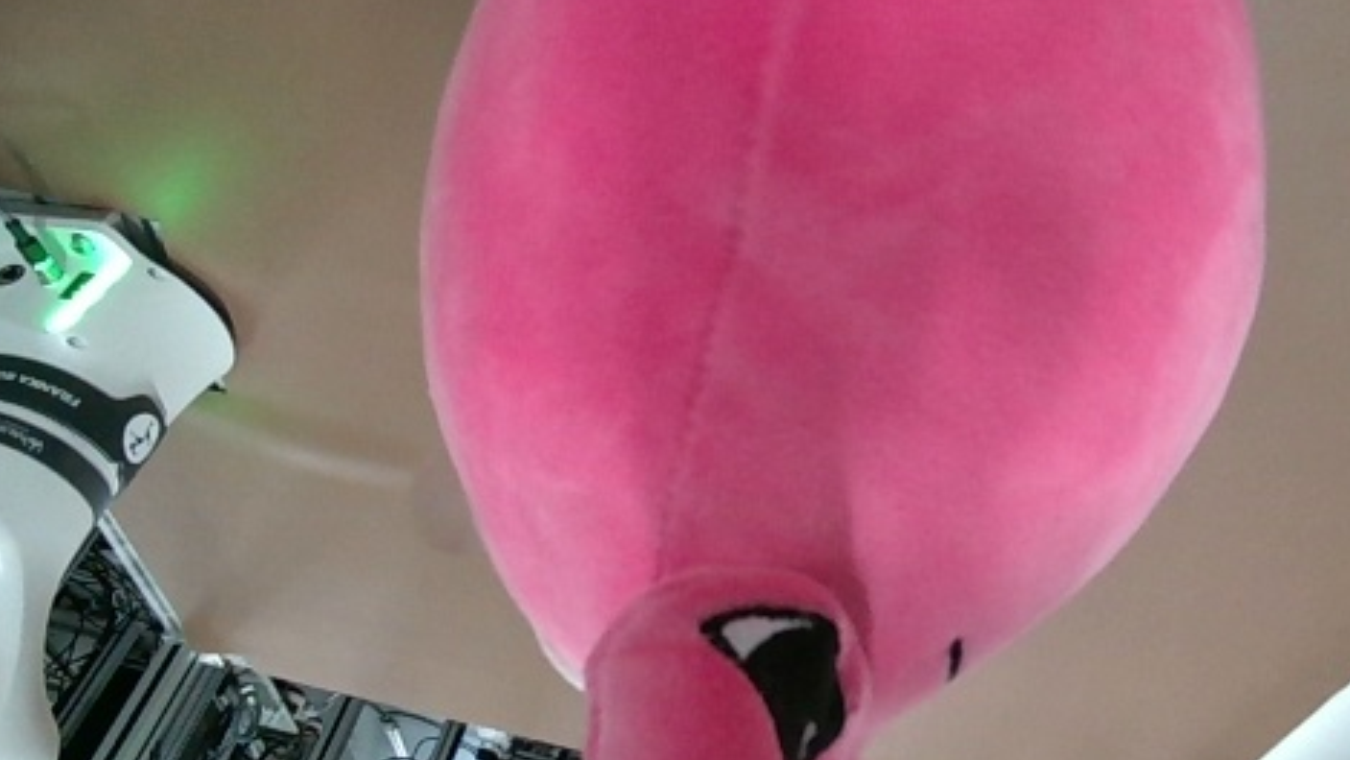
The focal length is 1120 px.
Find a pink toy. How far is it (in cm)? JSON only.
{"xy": [844, 211], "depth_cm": 15.4}
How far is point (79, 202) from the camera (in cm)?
78.4
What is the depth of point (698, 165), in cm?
15.2
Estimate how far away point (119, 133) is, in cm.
72.3
